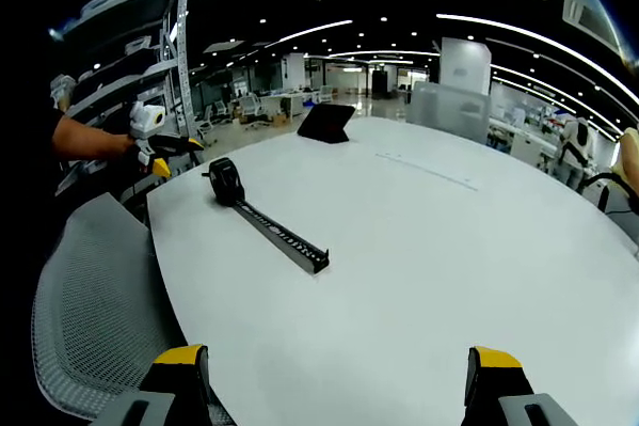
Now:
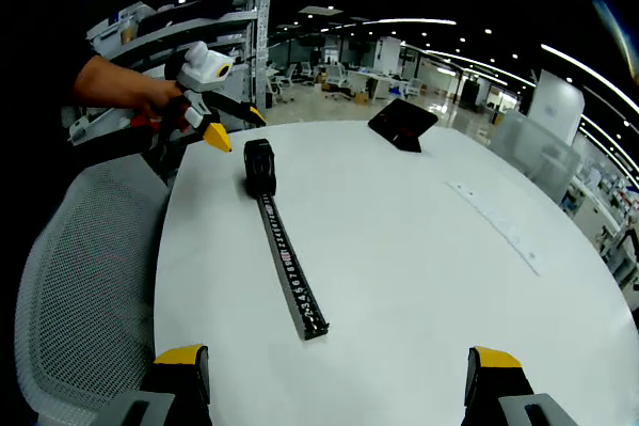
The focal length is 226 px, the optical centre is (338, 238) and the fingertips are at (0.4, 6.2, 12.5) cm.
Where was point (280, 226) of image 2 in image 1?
[261, 216]
